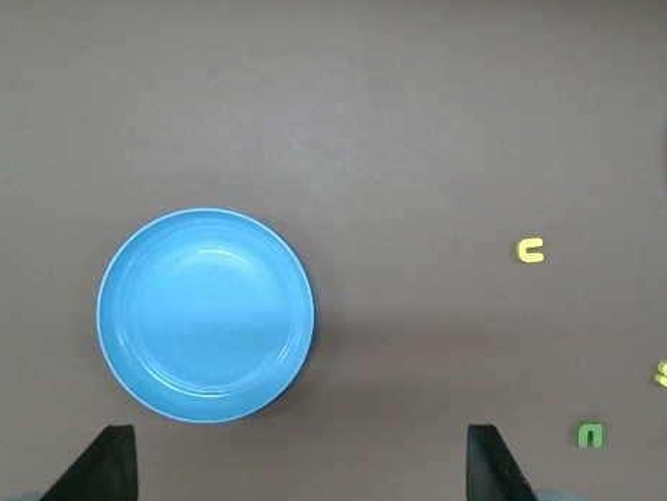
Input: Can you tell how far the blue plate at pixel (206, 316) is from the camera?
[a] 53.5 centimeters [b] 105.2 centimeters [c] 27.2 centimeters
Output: a
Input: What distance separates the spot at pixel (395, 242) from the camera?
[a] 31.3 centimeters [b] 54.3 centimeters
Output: b
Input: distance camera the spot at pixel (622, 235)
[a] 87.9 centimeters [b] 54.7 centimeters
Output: b
